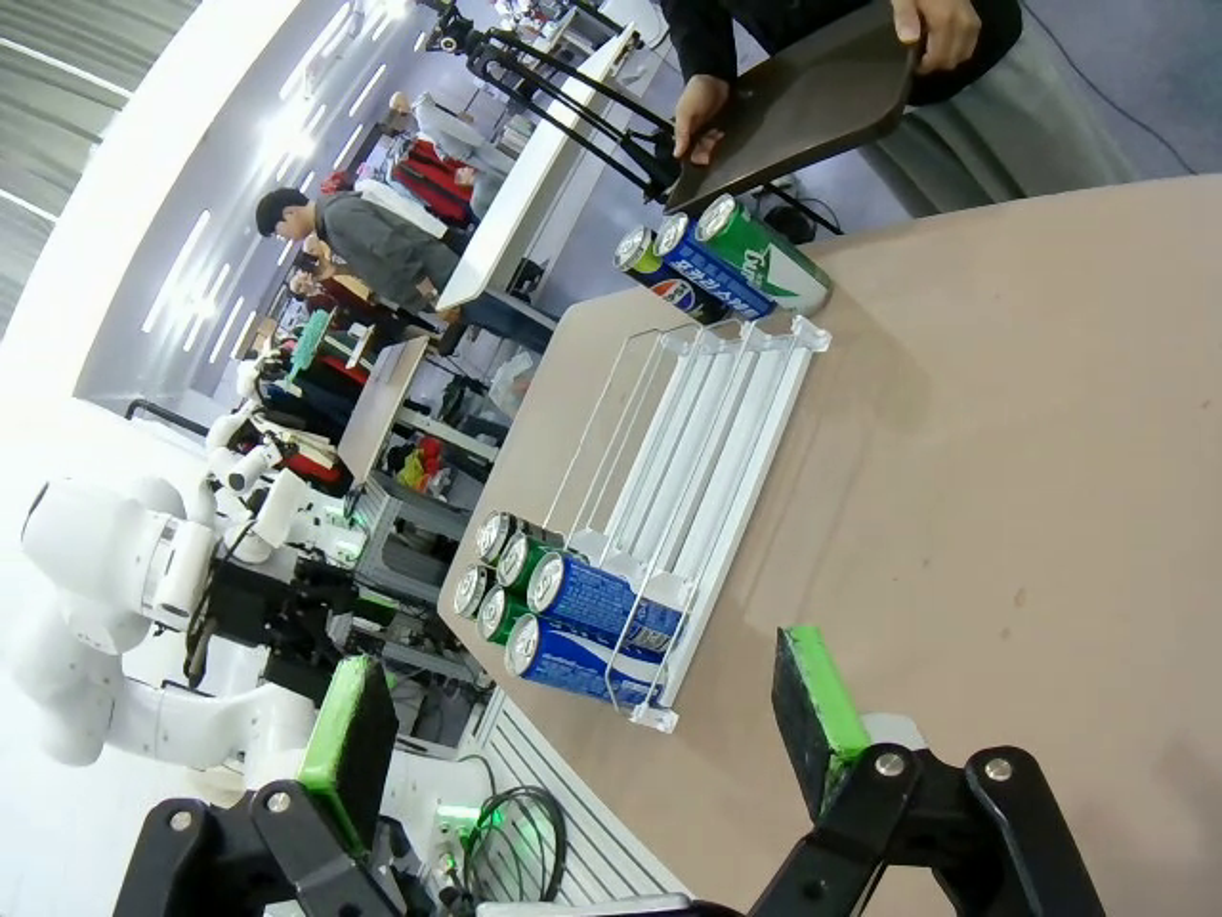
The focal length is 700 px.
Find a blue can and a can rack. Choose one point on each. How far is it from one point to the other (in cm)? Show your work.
Blue can: pixel (676, 247), depth ≈ 63.8 cm
Can rack: pixel (690, 449), depth ≈ 70.2 cm
Gap in the image plane ≈ 19.2 cm
Depth gap = 70.2 - 63.8 = 6.4 cm
Distance = sqrt(gap in the image plane^2 + depth gap^2) = sqrt(19.2^2 + 6.4^2) = 20.2 cm
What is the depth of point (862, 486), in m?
0.50
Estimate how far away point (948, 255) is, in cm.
50.5
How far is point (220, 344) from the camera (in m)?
4.35
